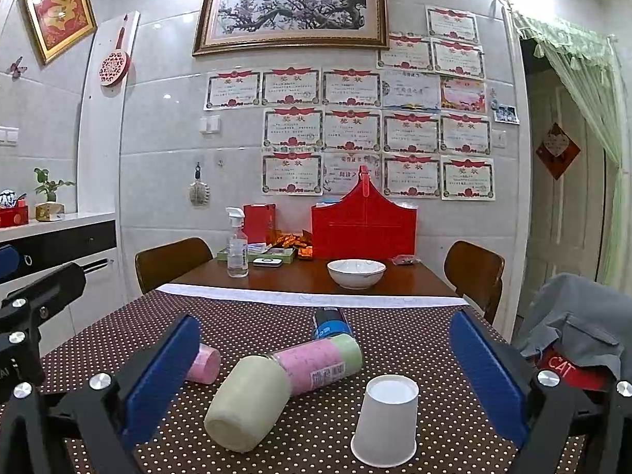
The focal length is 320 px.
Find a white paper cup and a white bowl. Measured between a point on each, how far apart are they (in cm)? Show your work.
White paper cup: pixel (383, 439), depth ≈ 26.0 cm
White bowl: pixel (355, 274), depth ≈ 85.1 cm
Offset across the image ≈ 8.3 cm
Depth offset = 85.1 - 26.0 = 59.1 cm
Straight-line distance = sqrt(offset across the image^2 + depth offset^2) = sqrt(8.3^2 + 59.1^2) = 59.7 cm
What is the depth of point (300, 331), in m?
0.608
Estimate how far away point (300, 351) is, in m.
0.401
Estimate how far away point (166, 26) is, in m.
1.365
